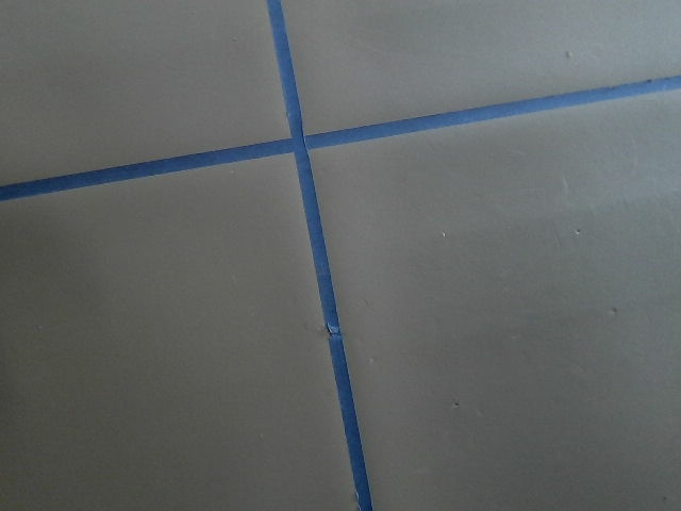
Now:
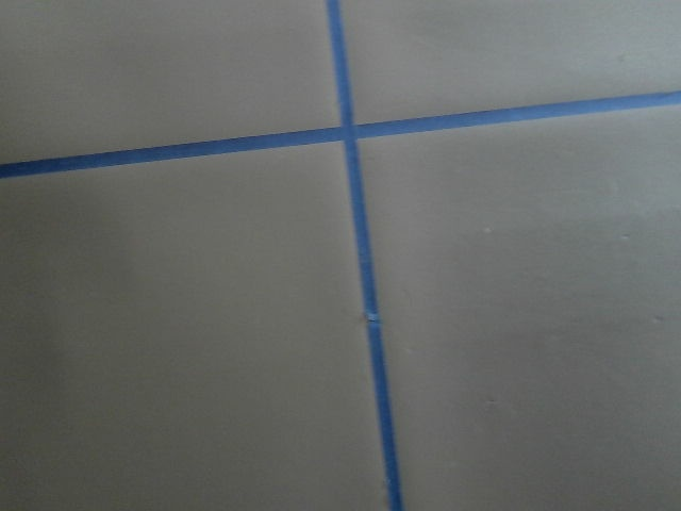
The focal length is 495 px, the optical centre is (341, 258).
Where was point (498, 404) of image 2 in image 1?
[464, 406]
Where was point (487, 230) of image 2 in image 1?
[444, 234]
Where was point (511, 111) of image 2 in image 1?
[460, 113]
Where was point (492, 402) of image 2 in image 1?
[458, 406]
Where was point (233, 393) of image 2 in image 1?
[197, 416]
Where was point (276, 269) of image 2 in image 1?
[233, 288]
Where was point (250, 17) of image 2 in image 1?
[189, 30]
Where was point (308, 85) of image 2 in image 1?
[253, 97]
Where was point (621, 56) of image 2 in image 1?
[566, 54]
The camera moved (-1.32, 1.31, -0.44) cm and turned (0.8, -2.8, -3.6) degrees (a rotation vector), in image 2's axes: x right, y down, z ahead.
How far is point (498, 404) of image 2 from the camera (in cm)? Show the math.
Match in image 1: (464, 406)
Lens distortion: small
Corrected for the turn = (464, 406) rotated by (-0.8, 2.8, 3.6) degrees = (481, 424)
Shift in y = 424 - 404 = 20 px
Pixels from centre = 424 - 258 = 166 px
Depth = (focal length * move down - pixels from centre * move ahead) / shift = (495 * 1.31 - 166 * (-0.44)) / 20 = (648.45 - (-73.04)) / 20 = 721.49 / 20 = 36.1 cm
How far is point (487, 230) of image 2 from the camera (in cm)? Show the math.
Match in image 1: (444, 234)
Lens distortion: small
Corrected for the turn = (444, 234) rotated by (-0.8, 2.8, 3.6) degrees = (471, 248)
Shift in y = 248 - 230 = 18 px
Pixels from centre = 248 - 258 = -10 px
Depth = (focal length * move down - pixels from centre * move ahead) / shift = (495 * 1.31 - (-10) * (-0.44)) / 18 = (648.45 - 4.4) / 18 = 644.05 / 18 = 35.8 cm
